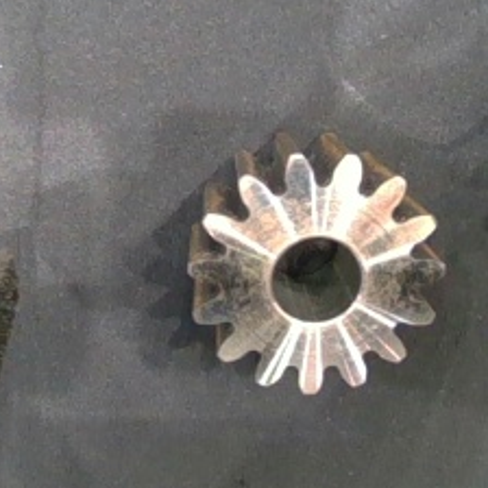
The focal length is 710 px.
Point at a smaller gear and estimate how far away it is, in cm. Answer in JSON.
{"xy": [314, 266], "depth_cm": 12.4}
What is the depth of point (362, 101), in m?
0.129
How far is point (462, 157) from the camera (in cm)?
13.2
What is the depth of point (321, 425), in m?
0.153
